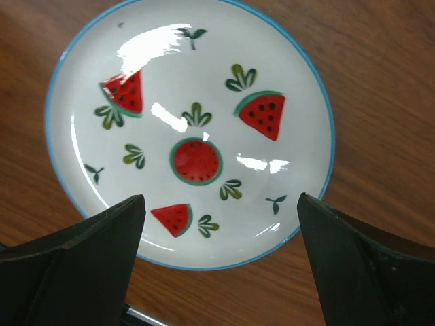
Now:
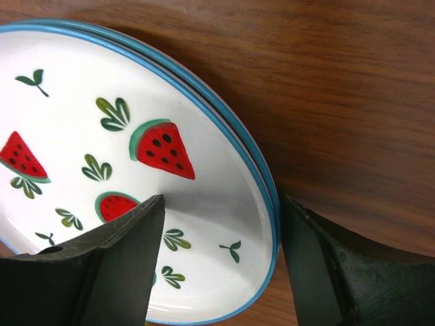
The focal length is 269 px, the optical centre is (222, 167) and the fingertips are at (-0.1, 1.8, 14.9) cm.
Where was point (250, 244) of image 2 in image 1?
[293, 199]
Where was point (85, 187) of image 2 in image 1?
[174, 129]
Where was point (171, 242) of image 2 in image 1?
[226, 191]
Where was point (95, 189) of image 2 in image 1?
[183, 132]
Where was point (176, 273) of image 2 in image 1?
[212, 222]
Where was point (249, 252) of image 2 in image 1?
[288, 205]
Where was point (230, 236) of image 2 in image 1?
[279, 191]
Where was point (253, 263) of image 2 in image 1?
[289, 215]
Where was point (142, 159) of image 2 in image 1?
[242, 117]
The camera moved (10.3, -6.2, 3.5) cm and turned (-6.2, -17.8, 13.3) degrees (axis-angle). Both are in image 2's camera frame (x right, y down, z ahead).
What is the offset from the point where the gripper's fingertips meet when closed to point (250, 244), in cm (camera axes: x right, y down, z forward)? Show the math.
In image 1: (293, 199)
Lens distortion: small
Without the rotation = (293, 199) rotated by (6.2, 17.8, -13.3) degrees = (396, 142)
Disparity in x = 396 − 250 = 146 px
Pixels from centre = 396 − 222 = 174 px
Depth = (focal length × move right − pixels from centre × move ahead) / disparity = (269 × 10.3 − 174 × 3.5) / 146 = (2770.7 − 609) / 146 = 2161.7 / 146 = 14.8 cm
Right of the camera = (x − centre x) × depth / focal length = (250 − 222) × 14.8 / 269 = 1.5 cm
Down from the camera = (y − centre y) × depth / focal length = (244 − 167) × 14.8 / 269 = 4.2 cm
From the fingertips = (right, down, depth) − fingertips = (1.5, 4.2, 14.8) − (-0.1, 1.8, 14.9) = (1.6, 2.4, -0.1) cm
Would closing now pinch that exact spot? maybe
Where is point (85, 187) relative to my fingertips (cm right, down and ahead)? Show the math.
In image 1: (174, 129)
Lens distortion: small
Without the rotation = (174, 129) rotated by (6.2, 17.8, -13.3) degrees = (247, 102)
Disparity in x = 247 − 85 = 162 px
Pixels from centre = 247 − 222 = 25 px
Depth = (focal length × move right − pixels from centre × move ahead) / disparity = (269 × 10.3 − 25 × 3.5) / 162 = (2770.7 − 87.5) / 162 = 2683.2 / 162 = 16.6 cm
Right of the camera = (x − centre x) × depth / focal length = (85 − 222) × 16.6 / 269 = -8.5 cm
Down from the camera = (y − centre y) × depth / focal length = (187 − 167) × 16.6 / 269 = 1.2 cm
From the fingertips = (right, down, depth) − fingertips = (-8.5, 1.2, 16.6) − (-0.1, 1.8, 14.9) = (-8.4, -0.6, 1.7) cm
Would closing now pinch that exact spot? no
